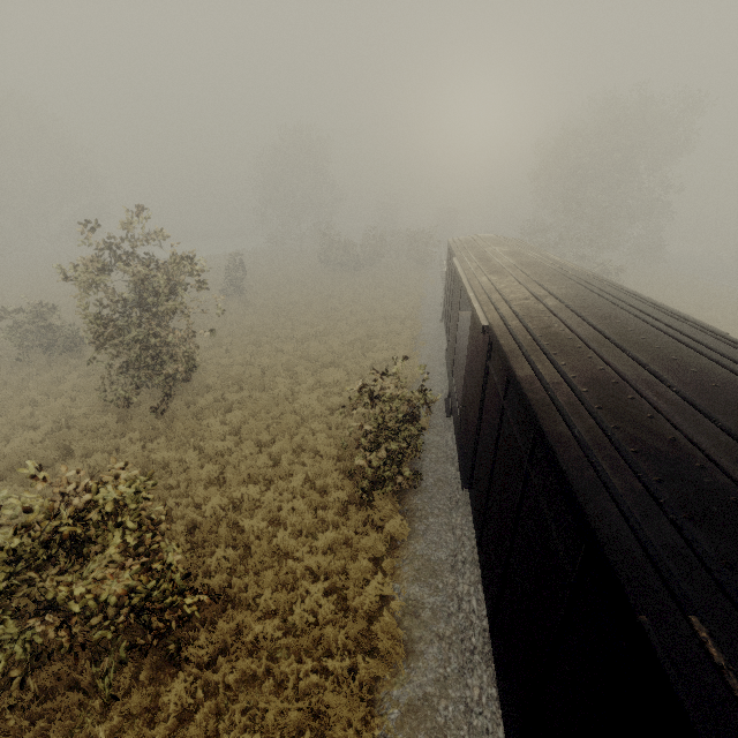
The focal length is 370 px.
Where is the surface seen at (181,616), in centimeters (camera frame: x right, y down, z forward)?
(-319, 421, 629)

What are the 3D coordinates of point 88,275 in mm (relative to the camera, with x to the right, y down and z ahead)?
(-7847, -2626, 10312)

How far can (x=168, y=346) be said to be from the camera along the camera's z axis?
532 inches

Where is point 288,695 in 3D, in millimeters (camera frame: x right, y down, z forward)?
(-1256, 5125, 5785)

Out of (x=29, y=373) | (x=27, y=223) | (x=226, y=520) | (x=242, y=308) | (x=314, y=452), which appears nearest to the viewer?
(x=226, y=520)

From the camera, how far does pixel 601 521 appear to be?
7.90 ft

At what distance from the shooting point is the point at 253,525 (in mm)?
8508

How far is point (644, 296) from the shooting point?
301 inches

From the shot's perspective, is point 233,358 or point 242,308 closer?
point 233,358

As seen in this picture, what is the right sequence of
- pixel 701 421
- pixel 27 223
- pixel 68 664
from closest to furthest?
pixel 701 421 → pixel 68 664 → pixel 27 223

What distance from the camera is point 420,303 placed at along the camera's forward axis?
83.0 ft

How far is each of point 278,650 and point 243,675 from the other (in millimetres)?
652

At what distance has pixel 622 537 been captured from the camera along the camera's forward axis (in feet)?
7.48

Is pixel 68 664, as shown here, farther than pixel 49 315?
No

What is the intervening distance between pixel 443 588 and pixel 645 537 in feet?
19.3

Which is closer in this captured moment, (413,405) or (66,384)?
(413,405)

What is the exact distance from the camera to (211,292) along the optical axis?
3038 cm

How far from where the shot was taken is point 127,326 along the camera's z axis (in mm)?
11836

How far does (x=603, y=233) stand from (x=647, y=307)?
102ft

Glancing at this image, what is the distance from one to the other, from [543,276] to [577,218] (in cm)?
2504
